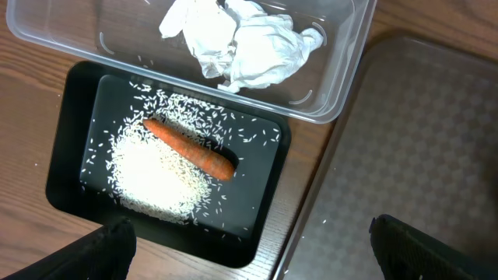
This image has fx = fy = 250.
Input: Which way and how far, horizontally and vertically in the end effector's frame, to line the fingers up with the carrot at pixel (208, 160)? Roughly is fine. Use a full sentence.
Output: The sideways and vertical offset from the gripper's axis to the carrot at pixel (208, 160) is 5 cm to the left and 8 cm down.
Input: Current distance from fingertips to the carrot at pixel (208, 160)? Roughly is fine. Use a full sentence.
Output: From the fingertips, the distance to the carrot comes to 21 cm.
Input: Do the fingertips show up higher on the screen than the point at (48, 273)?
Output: Yes.
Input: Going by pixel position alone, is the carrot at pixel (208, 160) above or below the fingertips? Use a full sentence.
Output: In the shot, the carrot at pixel (208, 160) is above the fingertips.
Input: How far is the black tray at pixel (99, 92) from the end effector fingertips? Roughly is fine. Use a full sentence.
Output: The distance separating the black tray at pixel (99, 92) from the fingertips is 33 cm.
